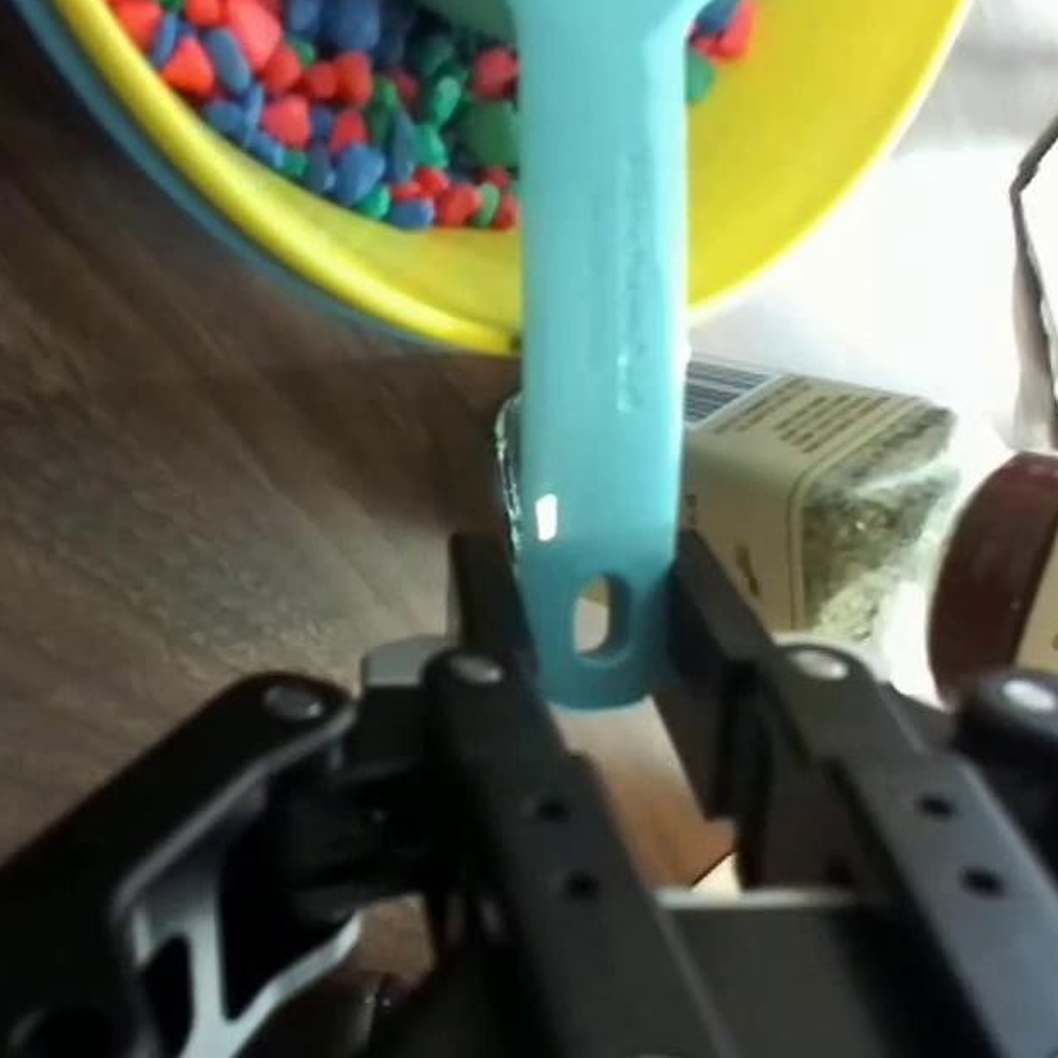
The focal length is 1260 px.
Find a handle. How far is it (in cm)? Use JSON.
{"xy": [599, 43], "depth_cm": 14.8}
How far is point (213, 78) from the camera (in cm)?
14.0
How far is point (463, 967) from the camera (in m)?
0.09
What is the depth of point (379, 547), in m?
0.25
